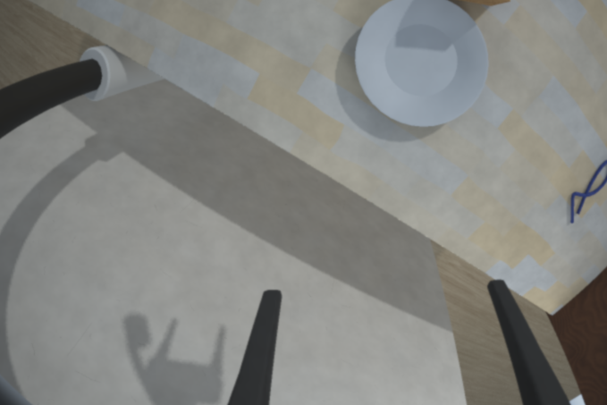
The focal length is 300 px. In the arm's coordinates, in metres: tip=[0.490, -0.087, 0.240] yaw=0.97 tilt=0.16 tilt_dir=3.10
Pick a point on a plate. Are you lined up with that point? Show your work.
Plate: at (421, 60)
Where the gripper would land: (374, 112)
Gap right in the image ≈ 0.055 m
Gap up in the image ≈ 0.069 m
Image right, in the arm's axes = (cos(yaw), sin(yaw)) = (cos(0.97), sin(0.97)) = (0.565, 0.825)
Image up, in the arm's axes = (-sin(yaw), cos(yaw)) = (-0.825, 0.565)
Move = gap right * image right + gap up * image up = 0.055 * (0.565, 0.825) + 0.069 * (-0.825, 0.565) = (-0.026, 0.084) m
New position = tip + move = (0.490, -0.087) + (-0.026, 0.084) = (0.464, -0.003) m
Length of the move = sqrt((-0.026)^2 + 0.084^2) = 0.088 m
Lined up (within 0.02 m)? 0.088 >= 0.02, so no
